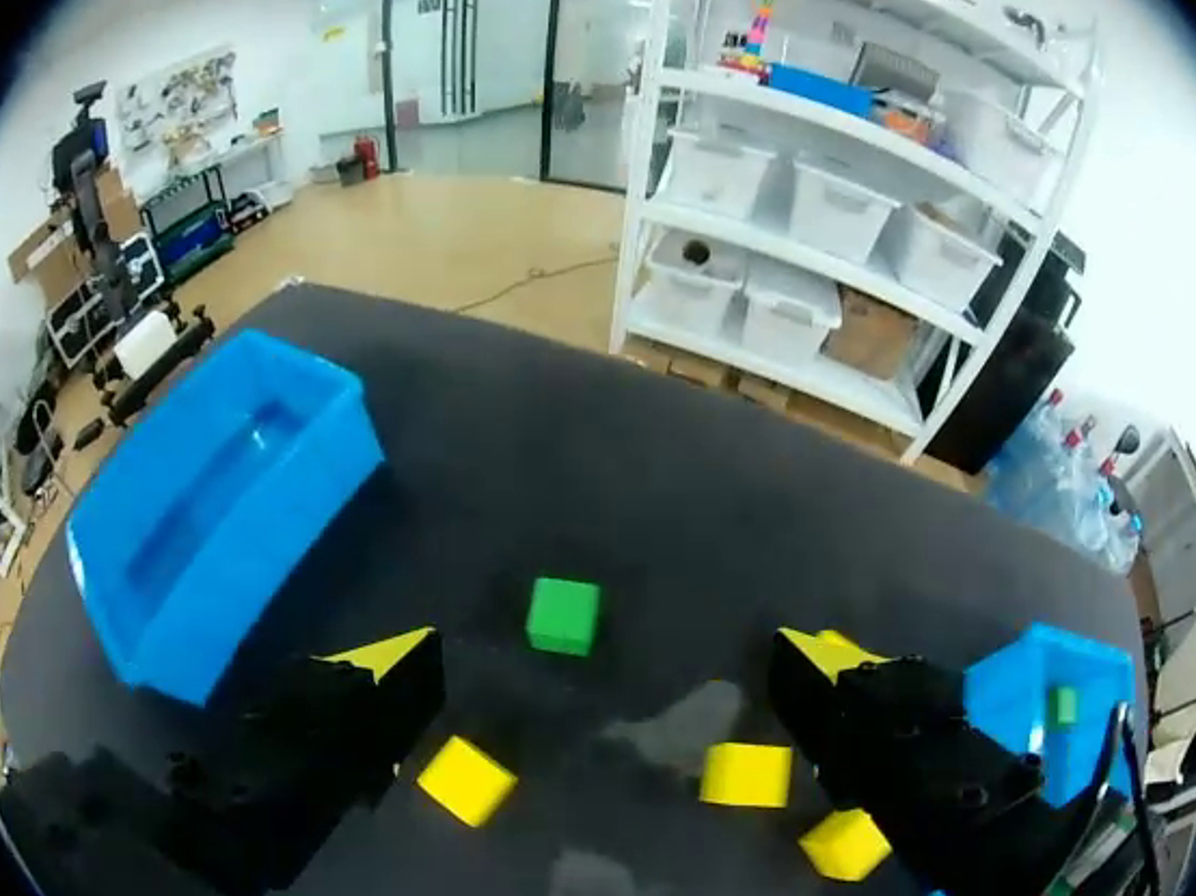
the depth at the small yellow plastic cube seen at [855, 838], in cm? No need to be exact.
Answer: 14 cm.
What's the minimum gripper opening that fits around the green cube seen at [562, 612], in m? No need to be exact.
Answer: 0.03 m.
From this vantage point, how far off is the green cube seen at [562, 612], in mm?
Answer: 206 mm.
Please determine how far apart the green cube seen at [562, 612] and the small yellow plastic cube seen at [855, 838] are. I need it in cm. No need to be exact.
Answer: 19 cm.
